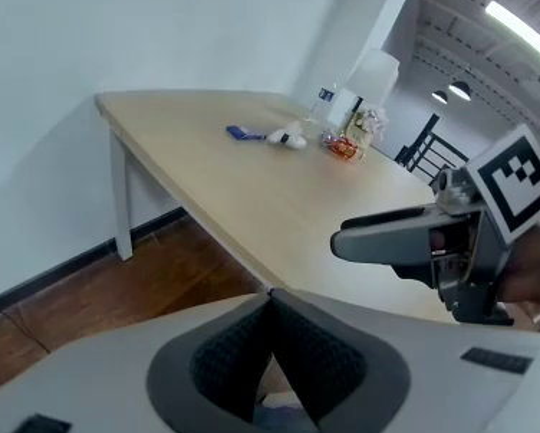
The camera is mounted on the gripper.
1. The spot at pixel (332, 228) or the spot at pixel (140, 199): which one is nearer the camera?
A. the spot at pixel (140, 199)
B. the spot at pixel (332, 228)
B
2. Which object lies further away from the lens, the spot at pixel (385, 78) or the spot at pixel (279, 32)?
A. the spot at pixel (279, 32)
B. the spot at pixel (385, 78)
A
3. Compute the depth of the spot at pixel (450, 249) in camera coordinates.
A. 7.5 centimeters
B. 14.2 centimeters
B
